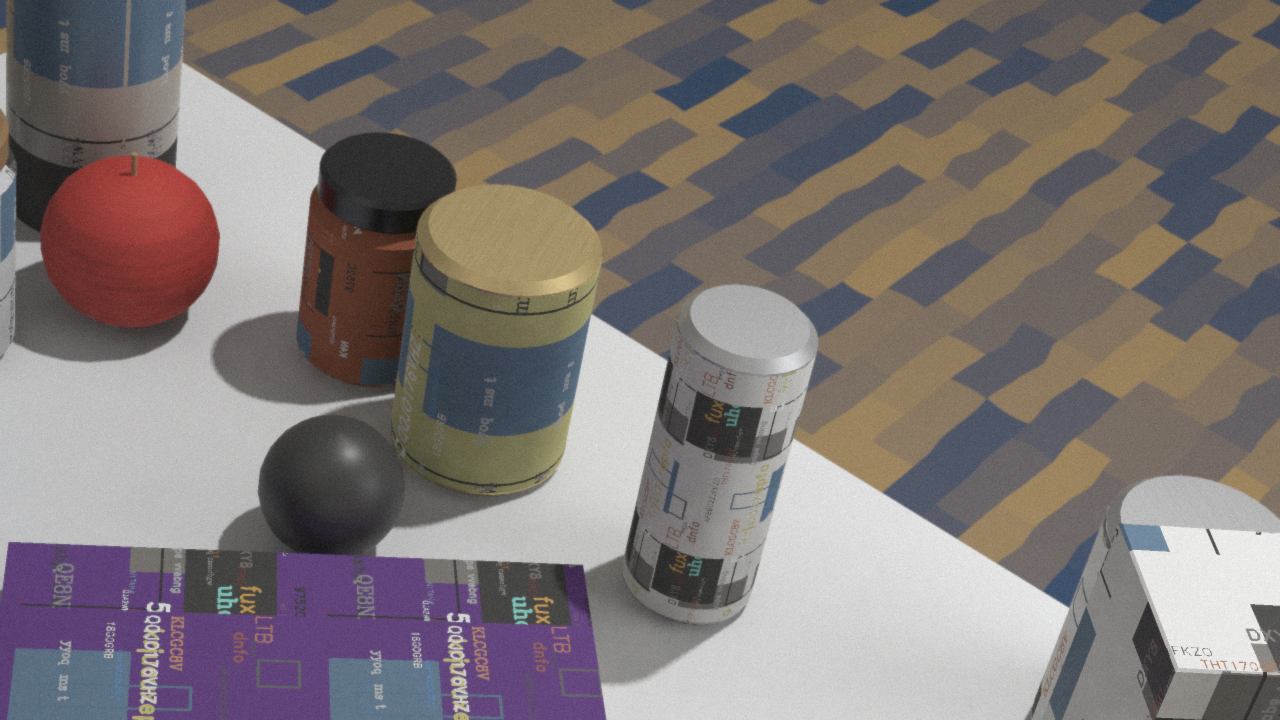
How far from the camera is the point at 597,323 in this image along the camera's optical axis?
3.516ft

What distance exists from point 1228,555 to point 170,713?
0.364m

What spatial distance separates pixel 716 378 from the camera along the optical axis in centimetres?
84.7

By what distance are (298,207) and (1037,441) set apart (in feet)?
4.211

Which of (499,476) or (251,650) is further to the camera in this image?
(499,476)

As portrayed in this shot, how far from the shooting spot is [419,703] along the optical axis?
2.731 feet

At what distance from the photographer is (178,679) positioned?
82.2 cm

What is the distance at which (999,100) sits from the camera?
2.775 meters

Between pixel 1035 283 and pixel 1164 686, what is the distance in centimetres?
186.4

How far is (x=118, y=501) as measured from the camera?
92.4 centimetres

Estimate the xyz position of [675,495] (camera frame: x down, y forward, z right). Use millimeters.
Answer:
(51, 885, 13)

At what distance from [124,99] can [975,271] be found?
1571mm

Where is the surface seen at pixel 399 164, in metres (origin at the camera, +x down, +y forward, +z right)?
(-0.081, 0.972, -0.100)

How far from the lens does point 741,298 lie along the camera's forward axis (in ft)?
2.860

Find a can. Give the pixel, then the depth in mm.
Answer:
[718, 452], 866 mm

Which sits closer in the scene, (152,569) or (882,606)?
(152,569)

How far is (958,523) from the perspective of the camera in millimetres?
2138
